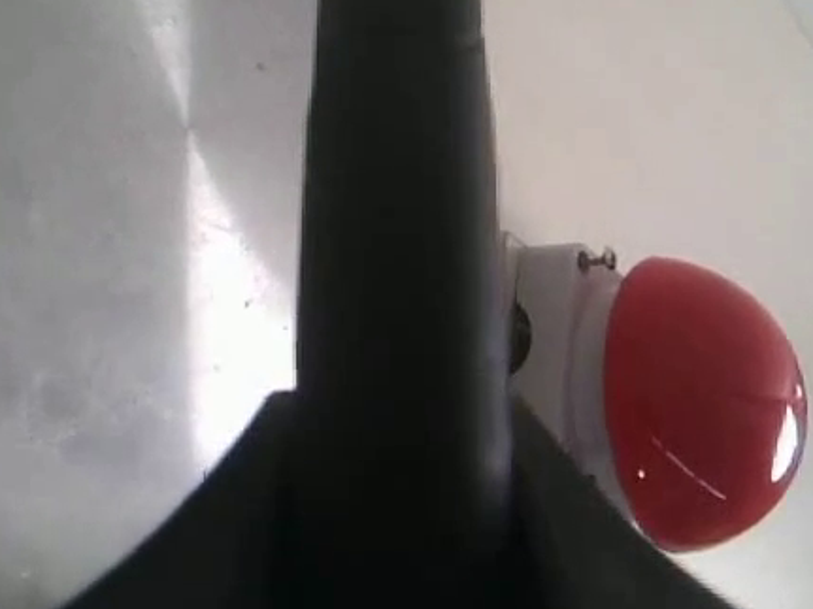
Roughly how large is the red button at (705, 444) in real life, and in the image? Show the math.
Physical size ≈ 8.3 cm
Edge pixels: (705, 270), (705, 545)
Size in the image = 545 − 270 = 275 px
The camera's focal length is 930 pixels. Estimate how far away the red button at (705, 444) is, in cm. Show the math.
Distance = focal length × physical size / size in the image = 930 × 8.3 / 275 = 28.1 cm
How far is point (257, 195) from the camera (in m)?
0.213
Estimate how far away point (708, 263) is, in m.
0.461
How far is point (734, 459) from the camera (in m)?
0.273
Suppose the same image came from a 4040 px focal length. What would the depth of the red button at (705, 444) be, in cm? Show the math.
Distance = focal length × physical size / size in the image = 4040 × 8.3 / 275 = 121.9 cm
